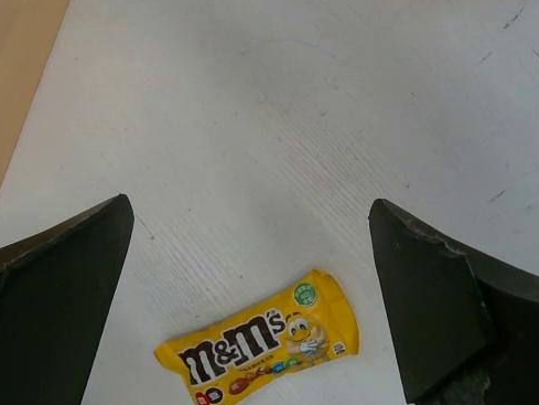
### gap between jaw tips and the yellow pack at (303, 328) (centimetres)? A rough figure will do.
18

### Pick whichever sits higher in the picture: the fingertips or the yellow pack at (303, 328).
the fingertips

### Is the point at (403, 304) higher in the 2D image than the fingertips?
no

